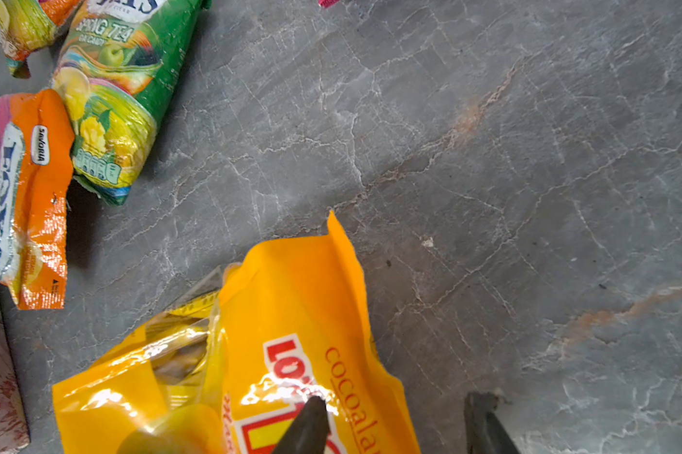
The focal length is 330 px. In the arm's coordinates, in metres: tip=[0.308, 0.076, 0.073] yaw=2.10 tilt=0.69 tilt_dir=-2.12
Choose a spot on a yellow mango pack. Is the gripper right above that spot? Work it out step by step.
Yellow mango pack: pixel (175, 419)
Going straight down, the gripper lands at: (439, 363)
Error right in the image ≈ -0.100 m
Error up in the image ≈ -0.019 m
Image right, in the arm's axes = (cos(yaw), sin(yaw)) = (cos(2.10), sin(2.10)) = (-0.505, 0.863)
Image up, in the arm's axes = (-sin(yaw), cos(yaw)) = (-0.863, -0.505)
Move = error right × image right + error up × image up = -0.100 × (-0.505, 0.863) + (-0.019) × (-0.863, -0.505) = (0.067, -0.077) m
Target = tip + move = (0.308, 0.076) + (0.067, -0.077) = (0.375, -0.001) m
Length of the move = √(0.067² + (-0.077)²) = 0.102 m
Lined up (within 0.02 m)? 0.102 ≥ 0.02, so no
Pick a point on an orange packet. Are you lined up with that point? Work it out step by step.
Orange packet: pixel (14, 170)
Going straight down, the gripper lands at: (439, 363)
Error right in the image ≈ -0.262 m
Error up in the image ≈ 0.099 m
Image right, in the arm's axes = (cos(yaw), sin(yaw)) = (cos(2.10), sin(2.10)) = (-0.505, 0.863)
Image up, in the arm's axes = (-sin(yaw), cos(yaw)) = (-0.863, -0.505)
Move = error right × image right + error up × image up = -0.262 × (-0.505, 0.863) + 0.099 × (-0.863, -0.505) = (0.047, -0.276) m
Target = tip + move = (0.308, 0.076) + (0.047, -0.276) = (0.355, -0.200) m
Length of the move = √(0.047² + (-0.276)²) = 0.280 m
Lined up (within 0.02 m)? 0.280 ≥ 0.02, so no
